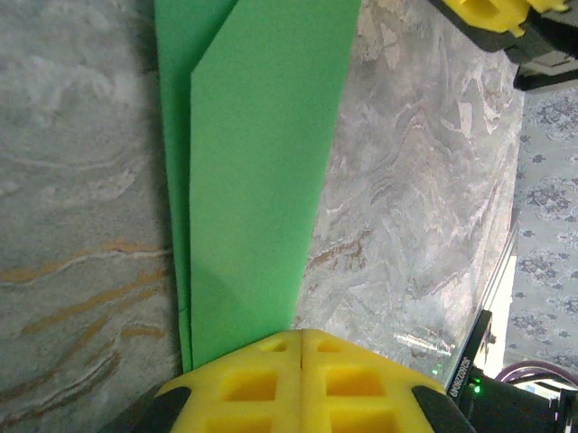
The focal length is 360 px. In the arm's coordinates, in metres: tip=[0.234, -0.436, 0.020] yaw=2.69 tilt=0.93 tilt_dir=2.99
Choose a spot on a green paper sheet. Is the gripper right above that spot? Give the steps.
Green paper sheet: at (246, 166)
Going straight down, the gripper lands at: (280, 342)
Offset right in the image: about -0.015 m
Offset up in the image: about 0.048 m
Image right, in the arm's axes = (cos(yaw), sin(yaw)) = (cos(2.69), sin(2.69)) = (-0.900, 0.436)
Image up, in the arm's axes = (-sin(yaw), cos(yaw)) = (-0.436, -0.900)
Move = offset right * image right + offset up * image up = -0.015 * (-0.900, 0.436) + 0.048 * (-0.436, -0.900) = (-0.007, -0.050) m
New position = tip + move = (0.234, -0.436) + (-0.007, -0.050) = (0.227, -0.486) m
Length of the move = sqrt((-0.007)^2 + (-0.050)^2) = 0.050 m
Lined up (within 0.02 m)? 0.050 >= 0.02, so no
